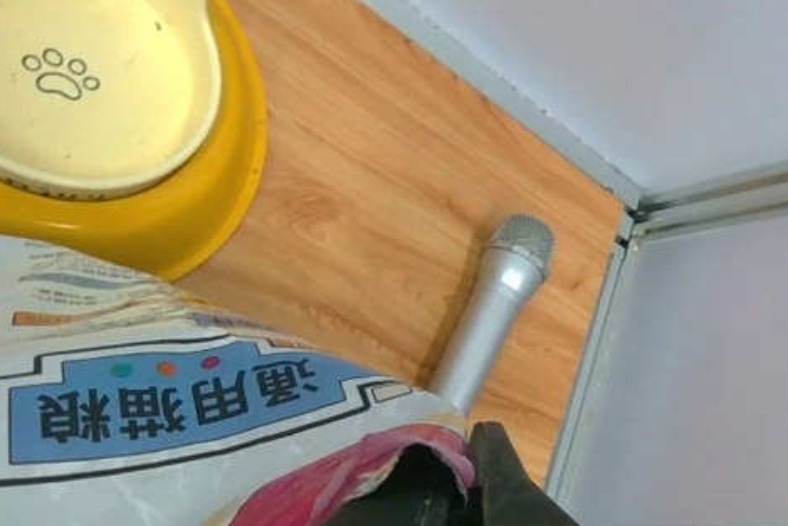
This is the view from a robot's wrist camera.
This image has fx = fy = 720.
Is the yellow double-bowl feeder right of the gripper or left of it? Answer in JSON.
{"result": "left"}
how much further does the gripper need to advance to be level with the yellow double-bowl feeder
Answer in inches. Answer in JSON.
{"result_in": 8.3}
